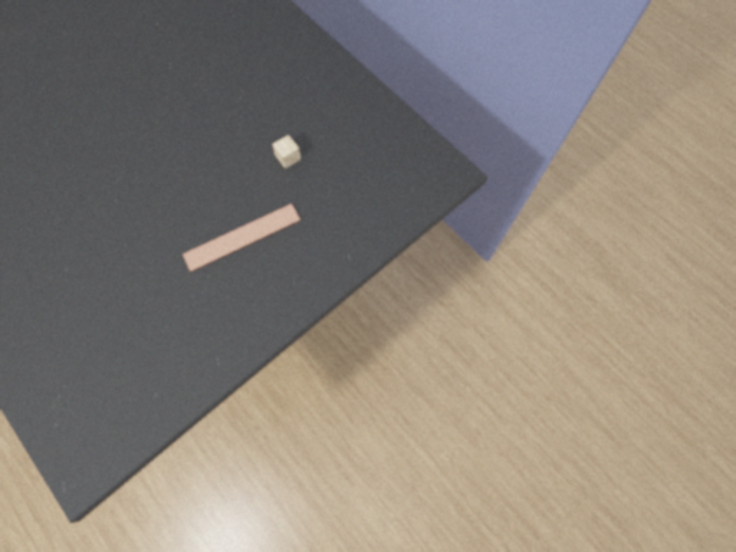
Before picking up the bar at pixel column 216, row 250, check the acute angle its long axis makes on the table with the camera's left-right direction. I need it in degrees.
About 28 deg

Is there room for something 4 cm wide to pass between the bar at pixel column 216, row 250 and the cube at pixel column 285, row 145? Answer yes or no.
Yes

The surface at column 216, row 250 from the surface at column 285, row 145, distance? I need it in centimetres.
About 22 cm

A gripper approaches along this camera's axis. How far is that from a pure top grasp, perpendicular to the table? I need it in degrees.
About 20 deg

